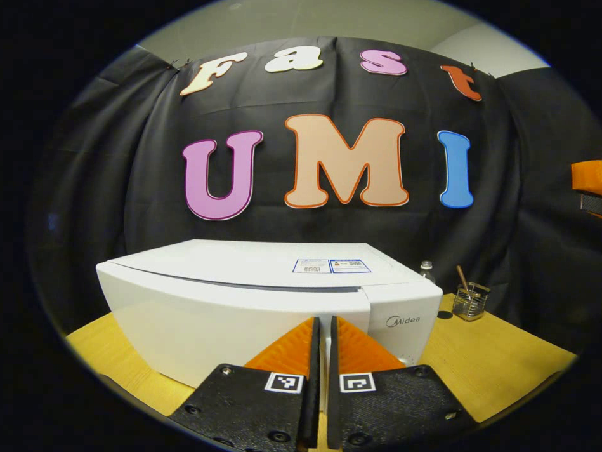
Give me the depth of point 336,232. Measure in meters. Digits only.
0.519

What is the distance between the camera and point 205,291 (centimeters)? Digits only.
15.3

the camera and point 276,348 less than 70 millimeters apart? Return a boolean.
False

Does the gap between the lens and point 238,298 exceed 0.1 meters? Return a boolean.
True

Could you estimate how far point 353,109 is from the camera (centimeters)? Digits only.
48.6

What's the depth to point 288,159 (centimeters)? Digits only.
51.2

